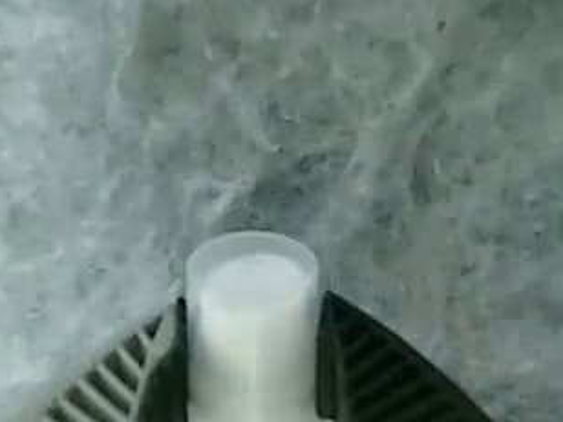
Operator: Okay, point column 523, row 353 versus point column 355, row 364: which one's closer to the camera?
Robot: Point column 355, row 364
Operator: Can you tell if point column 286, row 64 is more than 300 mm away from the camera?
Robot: No
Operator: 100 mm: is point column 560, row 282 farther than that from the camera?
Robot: Yes
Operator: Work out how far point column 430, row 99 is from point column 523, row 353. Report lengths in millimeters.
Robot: 46 mm
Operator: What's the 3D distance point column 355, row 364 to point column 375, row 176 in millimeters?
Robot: 34 mm
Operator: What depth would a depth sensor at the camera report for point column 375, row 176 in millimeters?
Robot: 134 mm
